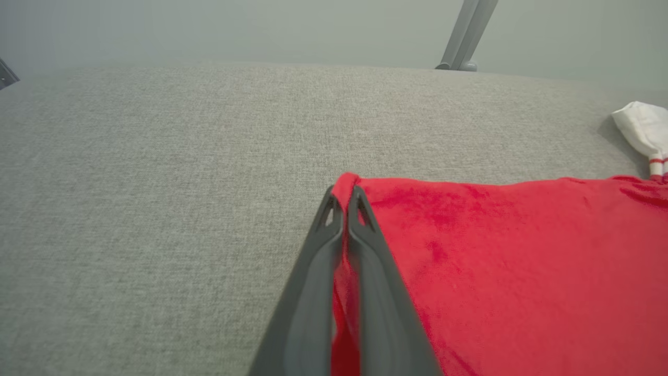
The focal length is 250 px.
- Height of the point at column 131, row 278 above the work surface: 0 mm
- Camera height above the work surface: 121 mm
